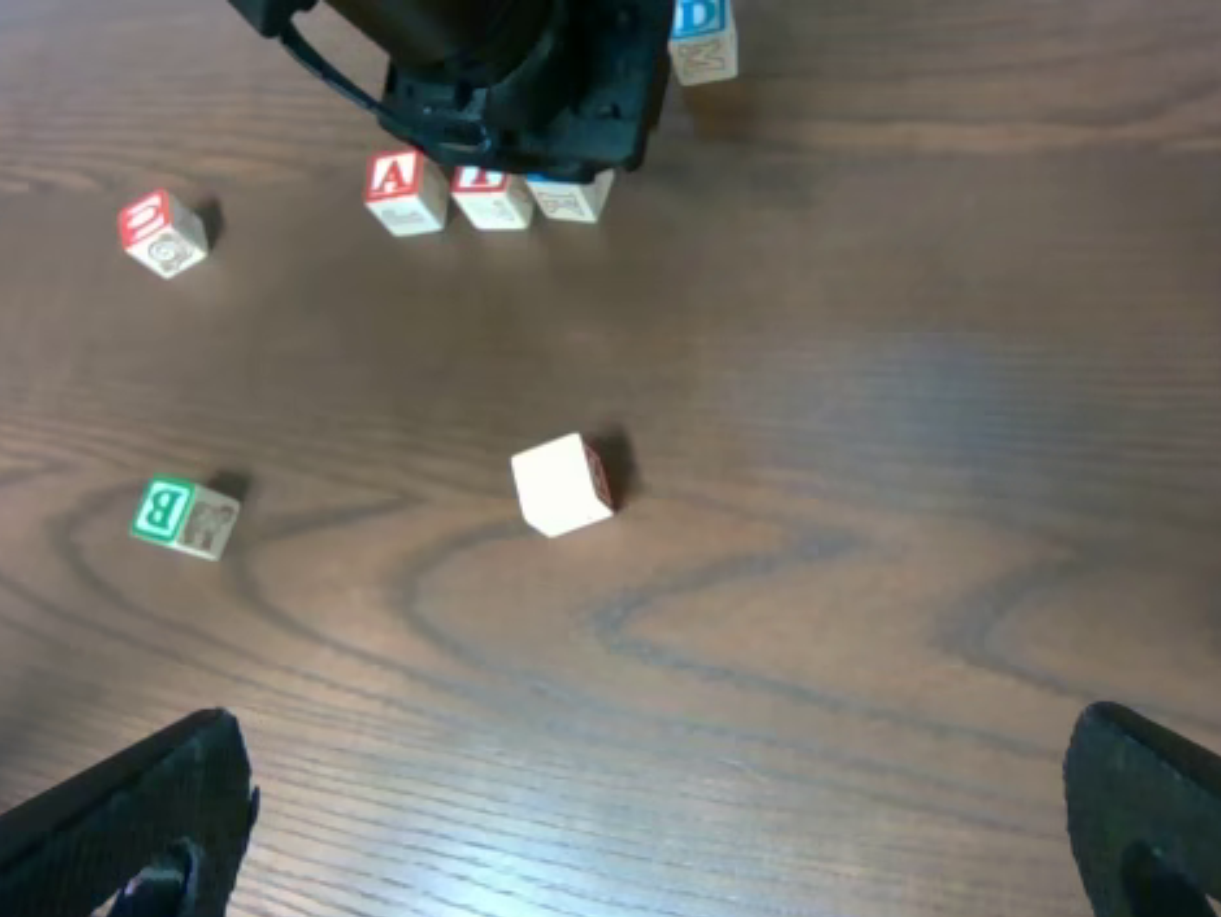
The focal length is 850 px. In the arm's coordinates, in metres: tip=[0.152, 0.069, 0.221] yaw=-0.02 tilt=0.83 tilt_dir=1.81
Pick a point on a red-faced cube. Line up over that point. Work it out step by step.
Red-faced cube: pixel (492, 196)
Spot straight below the gripper: (818, 786)
Gap right in the image ≈ -0.134 m
Gap up in the image ≈ 0.262 m
Image right, in the arm's axes = (cos(yaw), sin(yaw)) = (cos(-0.02), sin(-0.02)) = (1.000, -0.020)
Image up, in the arm's axes = (-sin(yaw), cos(yaw)) = (0.020, 1.000)
Move = gap right × image right + gap up × image up = -0.134 × (1.000, -0.020) + 0.262 × (0.020, 1.000) = (-0.129, 0.265) m
Target = tip + move = (0.152, 0.069) + (-0.129, 0.265) = (0.023, 0.334) m
Distance to move = √((-0.129)² + 0.265²) = 0.295 m
Lined up before moving (within 0.02 m)? 0.295 ≥ 0.02, so no
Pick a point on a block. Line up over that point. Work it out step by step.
Block: pixel (188, 515)
Spot straight below the gripper: (818, 786)
Gap right in the image ≈ -0.276 m
Gap up in the image ≈ 0.113 m
Image right, in the arm's axes = (cos(yaw), sin(yaw)) = (cos(-0.02), sin(-0.02)) = (1.000, -0.020)
Image up, in the arm's axes = (-sin(yaw), cos(yaw)) = (0.020, 1.000)
Move = gap right × image right + gap up × image up = -0.276 × (1.000, -0.020) + 0.113 × (0.020, 1.000) = (-0.274, 0.119) m
Target = tip + move = (0.152, 0.069) + (-0.274, 0.119) = (-0.122, 0.188) m
Distance to move = √((-0.274)² + 0.119²) = 0.299 m
Lined up before moving (within 0.02 m)? 0.299 ≥ 0.02, so no
